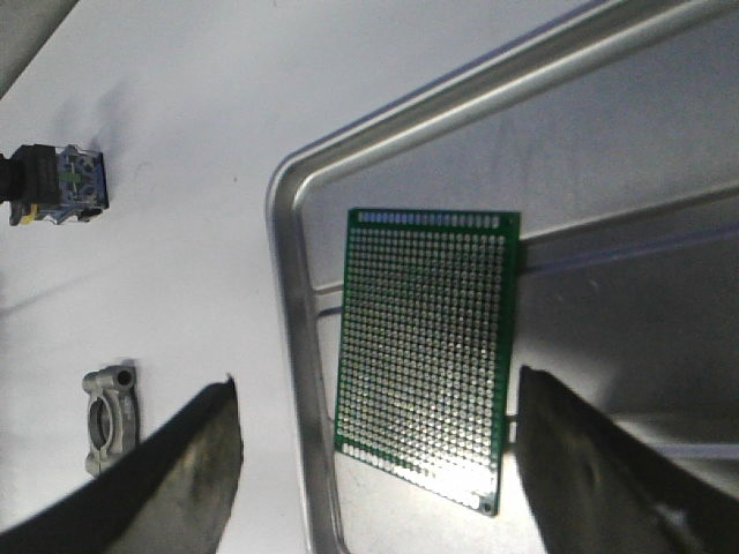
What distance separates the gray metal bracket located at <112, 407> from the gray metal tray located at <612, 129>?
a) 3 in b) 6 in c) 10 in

c

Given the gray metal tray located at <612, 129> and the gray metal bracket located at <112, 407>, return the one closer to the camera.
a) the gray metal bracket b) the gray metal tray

b

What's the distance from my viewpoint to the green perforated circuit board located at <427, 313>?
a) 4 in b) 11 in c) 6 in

c

